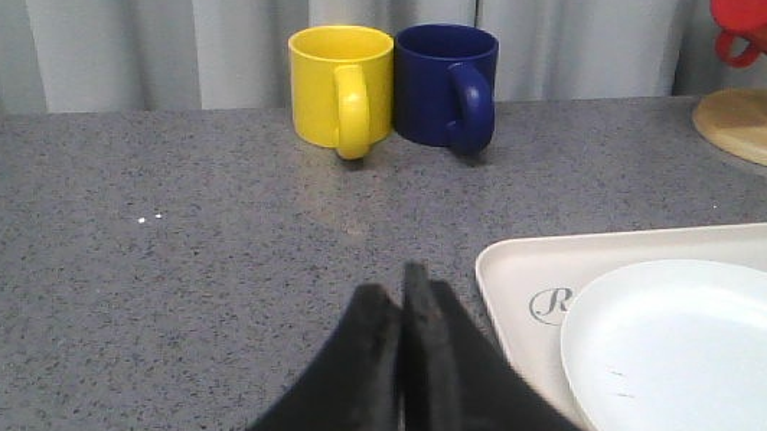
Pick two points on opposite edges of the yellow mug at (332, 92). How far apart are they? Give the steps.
Real span ≈ 8.4 cm
Edges: (291, 92), (391, 92)
Span in pixels = 391 − 291 = 100 px
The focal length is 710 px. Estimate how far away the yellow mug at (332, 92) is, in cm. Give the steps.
Distance from the camera = focal length × real span ÷ span in pixels = 710 × 8.4 ÷ 100 = 59.6 cm
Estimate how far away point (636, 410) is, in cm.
35.8
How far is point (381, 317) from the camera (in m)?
0.103
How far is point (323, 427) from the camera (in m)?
0.075
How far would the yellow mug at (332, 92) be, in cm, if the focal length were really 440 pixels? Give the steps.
Distance from the camera = focal length × real span ÷ span in pixels = 440 × 8.4 ÷ 100 = 37.0 cm
